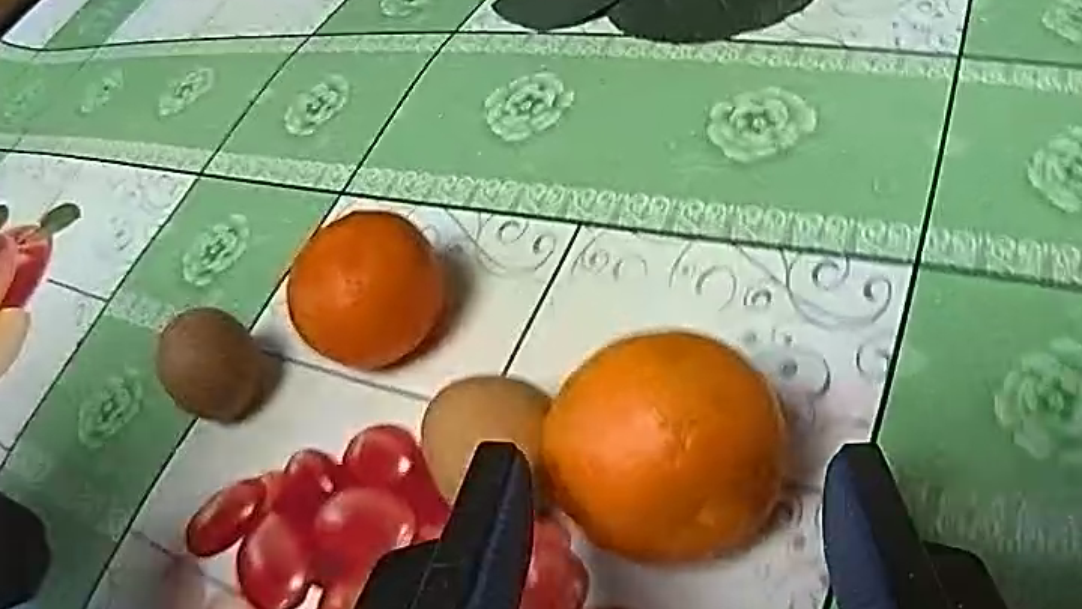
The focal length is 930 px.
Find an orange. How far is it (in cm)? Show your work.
Position in the image: (658, 454)
Opposite edges: (542, 433), (783, 457)
Size in pixels = √((783 − 542)² + (457 − 433)²) = 242 px
Real size ≈ 3.3 cm
Depth = focal length × real size / size in pixels = 930 × 3.3 / 242 = 12.7 cm
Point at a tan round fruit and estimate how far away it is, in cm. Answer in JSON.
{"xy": [217, 373], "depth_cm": 16.6}
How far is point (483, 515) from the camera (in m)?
0.100
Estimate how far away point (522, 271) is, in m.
0.184
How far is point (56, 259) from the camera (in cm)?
23.4
